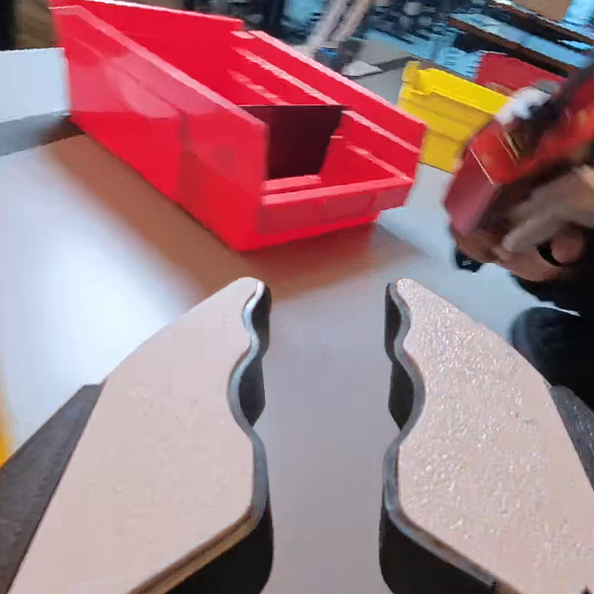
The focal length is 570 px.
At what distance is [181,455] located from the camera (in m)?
0.080

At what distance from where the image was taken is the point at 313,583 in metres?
0.238

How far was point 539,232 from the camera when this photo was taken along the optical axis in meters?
0.283

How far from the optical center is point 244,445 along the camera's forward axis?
0.082 meters

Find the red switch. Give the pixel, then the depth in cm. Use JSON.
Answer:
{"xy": [524, 146], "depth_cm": 21.7}

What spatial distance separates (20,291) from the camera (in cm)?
34.3

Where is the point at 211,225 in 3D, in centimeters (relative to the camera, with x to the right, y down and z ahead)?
(-6.6, -5.5, 45.5)

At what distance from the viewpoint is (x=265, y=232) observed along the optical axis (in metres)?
0.431

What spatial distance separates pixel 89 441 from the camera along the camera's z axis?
0.083 meters

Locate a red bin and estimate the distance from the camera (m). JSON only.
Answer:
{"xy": [238, 125], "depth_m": 0.395}

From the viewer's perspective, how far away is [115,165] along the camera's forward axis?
51.5 centimetres

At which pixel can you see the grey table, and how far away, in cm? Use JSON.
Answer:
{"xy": [92, 271], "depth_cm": 37.8}
